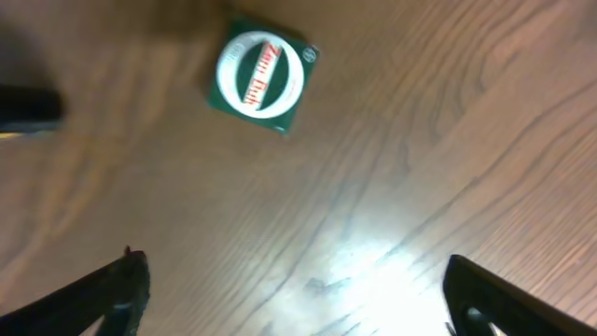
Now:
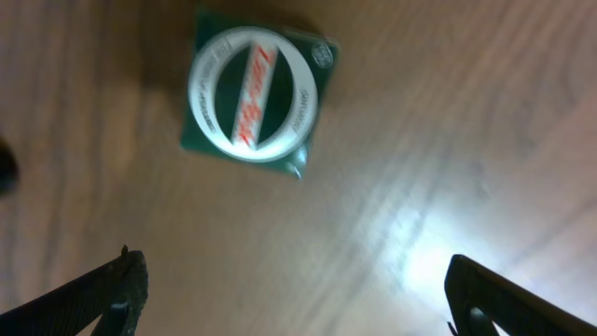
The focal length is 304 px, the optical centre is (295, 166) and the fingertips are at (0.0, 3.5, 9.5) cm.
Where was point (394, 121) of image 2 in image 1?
[351, 108]
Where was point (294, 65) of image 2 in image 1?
[290, 58]
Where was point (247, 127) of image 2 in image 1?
[255, 95]
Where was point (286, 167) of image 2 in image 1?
[277, 127]
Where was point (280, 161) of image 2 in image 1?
[274, 121]
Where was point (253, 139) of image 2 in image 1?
[257, 103]
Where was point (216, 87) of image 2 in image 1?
[239, 65]
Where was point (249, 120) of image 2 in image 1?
[257, 90]
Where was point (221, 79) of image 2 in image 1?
[242, 60]
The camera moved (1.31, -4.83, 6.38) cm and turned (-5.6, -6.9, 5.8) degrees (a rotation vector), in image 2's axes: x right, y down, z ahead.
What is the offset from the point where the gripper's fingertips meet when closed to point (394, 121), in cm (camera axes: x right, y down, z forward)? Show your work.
Match in image 1: (351, 108)
Lens distortion: small
Corrected for the turn = (351, 108) rotated by (5.6, 6.9, -5.8) degrees = (384, 67)
Disparity in y = 67 − 121 = -54 px
Pixels from centre = 67 − 166 = -99 px
Depth = (focal length × move down − pixels from centre × move ahead) / disparity = (304 × (-4.83) − (-99) × 6.38) / (-54) = (-1468.32 − (-631.62)) / (-54) = -836.7 / (-54) = 15.5 cm
Right of the camera = (x − centre x) × depth / focal length = (394 − 295) × 15.5 / 304 = 5.0 cm
Down from the camera = (y − centre y) × depth / focal length = (121 − 166) × 15.5 / 304 = -2.3 cm
From the fingertips = (right, down, depth) − fingertips = (5.0, -2.3, 15.5) − (0.0, 3.5, 9.5) = (5.0, -5.8, 6.0) cm
Between the fingers? no
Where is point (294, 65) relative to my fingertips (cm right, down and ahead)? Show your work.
Match in image 1: (290, 58)
Lens distortion: small
Corrected for the turn = (290, 58) rotated by (5.6, 6.9, -5.8) degrees = (314, 22)
Disparity in y = 22 − 65 = -43 px
Pixels from centre = 22 − 166 = -144 px
Depth = (focal length × move down − pixels from centre × move ahead) / disparity = (304 × (-4.83) − (-144) × 6.38) / (-43) = (-1468.32 − (-918.72)) / (-43) = -549.6 / (-43) = 12.8 cm
Right of the camera = (x − centre x) × depth / focal length = (294 − 295) × 12.8 / 304 = 0.0 cm
Down from the camera = (y − centre y) × depth / focal length = (65 − 166) × 12.8 / 304 = -4.3 cm
From the fingertips = (right, down, depth) − fingertips = (0.0, -4.3, 12.8) − (0.0, 3.5, 9.5) = (0.0, -7.8, 3.3) cm
Between the fingers? no
